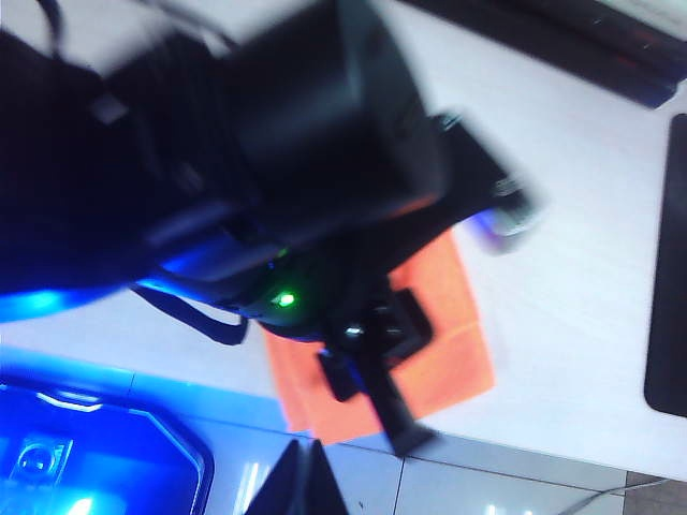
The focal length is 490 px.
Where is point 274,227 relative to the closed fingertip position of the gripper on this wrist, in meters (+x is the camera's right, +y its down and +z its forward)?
(-0.011, -0.045, 0.035)

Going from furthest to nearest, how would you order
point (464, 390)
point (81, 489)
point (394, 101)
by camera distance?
point (81, 489) → point (464, 390) → point (394, 101)

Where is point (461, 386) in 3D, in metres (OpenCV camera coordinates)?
(0.082, 0.097, 0.362)

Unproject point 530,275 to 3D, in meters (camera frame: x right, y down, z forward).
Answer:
(0.147, 0.016, 0.396)

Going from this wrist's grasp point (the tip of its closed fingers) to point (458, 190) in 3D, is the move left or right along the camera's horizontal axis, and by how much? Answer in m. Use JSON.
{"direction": "right", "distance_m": 0.055}

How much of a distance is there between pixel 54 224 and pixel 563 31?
41.4cm

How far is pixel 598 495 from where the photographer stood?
48.69 inches

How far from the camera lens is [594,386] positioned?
0.399 m

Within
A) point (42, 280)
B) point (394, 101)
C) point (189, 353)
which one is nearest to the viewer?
point (42, 280)

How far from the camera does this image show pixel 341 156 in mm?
112

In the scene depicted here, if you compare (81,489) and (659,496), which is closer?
(81,489)

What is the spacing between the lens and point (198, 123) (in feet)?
0.361

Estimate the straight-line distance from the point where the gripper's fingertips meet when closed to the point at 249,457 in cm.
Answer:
101.9

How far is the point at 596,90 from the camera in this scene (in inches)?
17.18

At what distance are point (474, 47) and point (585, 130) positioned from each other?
12.1cm

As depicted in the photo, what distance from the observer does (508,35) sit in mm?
407

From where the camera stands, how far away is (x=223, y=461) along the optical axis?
39.53 inches

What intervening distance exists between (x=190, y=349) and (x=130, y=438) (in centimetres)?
64.2

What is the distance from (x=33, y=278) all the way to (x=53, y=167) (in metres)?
0.027

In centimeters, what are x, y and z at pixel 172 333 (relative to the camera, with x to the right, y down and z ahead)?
(-11.6, 5.1, 32.1)

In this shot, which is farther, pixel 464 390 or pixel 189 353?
pixel 464 390

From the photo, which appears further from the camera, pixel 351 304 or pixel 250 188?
pixel 351 304

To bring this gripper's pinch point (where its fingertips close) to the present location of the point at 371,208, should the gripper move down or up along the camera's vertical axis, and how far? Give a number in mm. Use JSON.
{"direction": "up", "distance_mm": 50}

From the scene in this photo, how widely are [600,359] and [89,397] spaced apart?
84.3 centimetres

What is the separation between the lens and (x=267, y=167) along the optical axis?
11.4cm

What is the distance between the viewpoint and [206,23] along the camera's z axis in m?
0.356

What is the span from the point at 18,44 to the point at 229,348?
242mm
